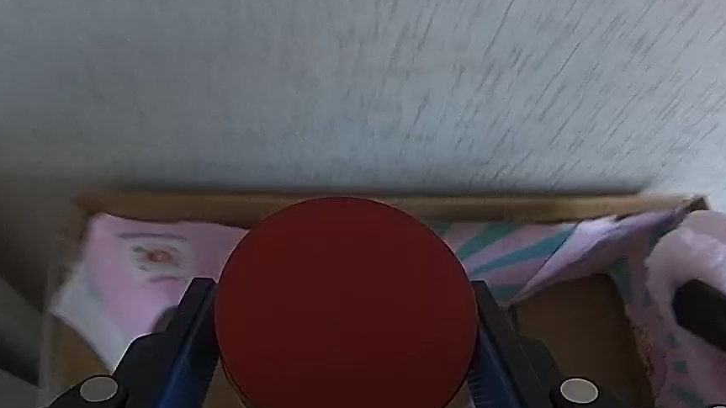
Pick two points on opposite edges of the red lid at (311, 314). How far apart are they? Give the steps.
Physical size ≈ 5.2 cm
Endpoints: (217, 292), (472, 352)
Apparent size = √((472 - 217)² + (352 - 292)²) = 262 px
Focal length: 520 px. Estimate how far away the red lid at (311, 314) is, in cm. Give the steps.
Depth = focal length × physical size / apparent size = 520 × 5.2 / 262 = 10.3 cm
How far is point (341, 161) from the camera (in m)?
0.200
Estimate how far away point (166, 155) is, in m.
0.181
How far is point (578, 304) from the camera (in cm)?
29.6
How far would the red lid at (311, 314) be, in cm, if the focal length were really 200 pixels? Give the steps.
Depth = focal length × physical size / apparent size = 200 × 5.2 / 262 = 4.0 cm
